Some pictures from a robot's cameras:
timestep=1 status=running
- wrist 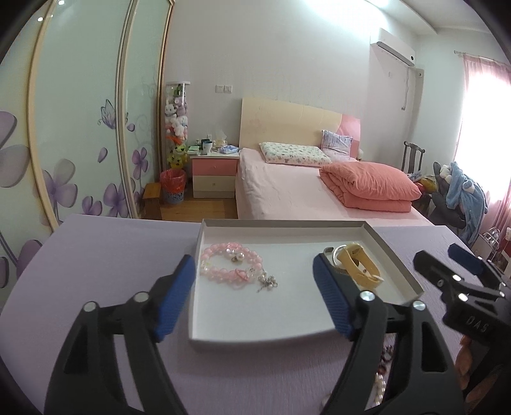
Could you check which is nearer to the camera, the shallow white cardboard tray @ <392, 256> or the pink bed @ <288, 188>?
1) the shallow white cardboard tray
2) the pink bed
1)
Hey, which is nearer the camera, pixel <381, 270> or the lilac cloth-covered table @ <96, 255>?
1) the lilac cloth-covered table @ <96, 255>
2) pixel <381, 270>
1)
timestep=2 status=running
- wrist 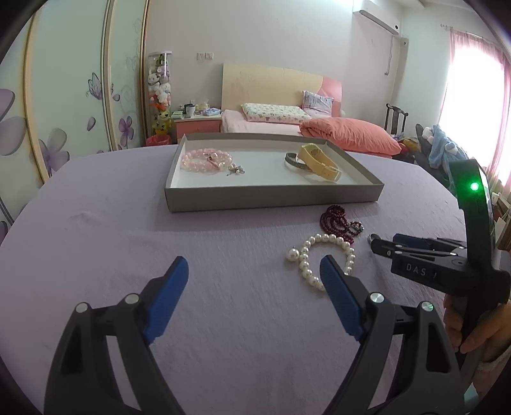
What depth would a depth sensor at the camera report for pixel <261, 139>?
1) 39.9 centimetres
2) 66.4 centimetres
1)
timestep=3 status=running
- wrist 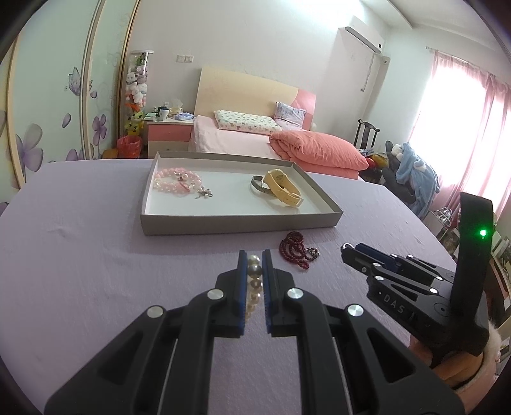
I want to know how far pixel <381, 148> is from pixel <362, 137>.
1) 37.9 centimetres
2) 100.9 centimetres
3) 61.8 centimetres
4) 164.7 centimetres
1)
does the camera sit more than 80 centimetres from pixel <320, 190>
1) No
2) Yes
1)
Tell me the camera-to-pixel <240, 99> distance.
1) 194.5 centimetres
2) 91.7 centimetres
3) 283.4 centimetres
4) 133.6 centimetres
1)
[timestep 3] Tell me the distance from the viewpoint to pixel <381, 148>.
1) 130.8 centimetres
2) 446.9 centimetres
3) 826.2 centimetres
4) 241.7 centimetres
4)
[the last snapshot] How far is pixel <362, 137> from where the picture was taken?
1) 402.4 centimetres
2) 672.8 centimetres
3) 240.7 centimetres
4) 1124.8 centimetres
3)
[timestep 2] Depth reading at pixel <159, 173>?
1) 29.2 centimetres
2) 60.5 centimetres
1)
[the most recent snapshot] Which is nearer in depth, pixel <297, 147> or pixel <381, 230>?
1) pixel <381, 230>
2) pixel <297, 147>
1)
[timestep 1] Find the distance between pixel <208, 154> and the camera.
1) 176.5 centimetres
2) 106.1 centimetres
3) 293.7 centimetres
1)
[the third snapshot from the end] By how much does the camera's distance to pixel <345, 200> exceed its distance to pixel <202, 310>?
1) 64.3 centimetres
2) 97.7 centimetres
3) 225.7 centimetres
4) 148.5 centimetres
2)
